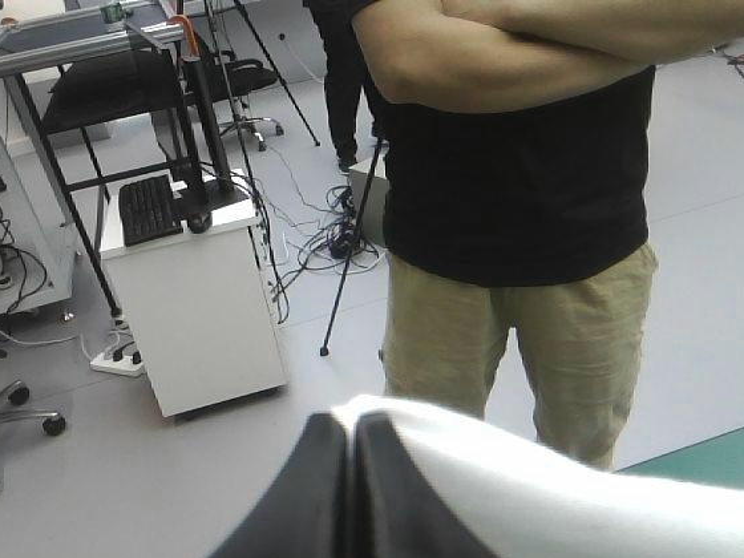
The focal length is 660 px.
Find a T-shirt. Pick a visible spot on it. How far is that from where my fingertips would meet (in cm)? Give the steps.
Where the fingertips would meet: at (356, 458), depth ≈ 12.0 cm
T-shirt: at (522, 198), depth ≈ 80.5 cm
Ahead = object depth - fingertip depth = 80.5 - 12.0 = 68.5 cm
Right of the fingertips ≈ 21.2 cm
Down from the fingertips ≈ -13.9 cm
Distance = √(ahead² + right² + down²) = √(68.5² + 21.2² + (-13.9)²) = 73.0 cm
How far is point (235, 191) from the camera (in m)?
1.863
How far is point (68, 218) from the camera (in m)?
2.850
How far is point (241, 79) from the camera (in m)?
3.811
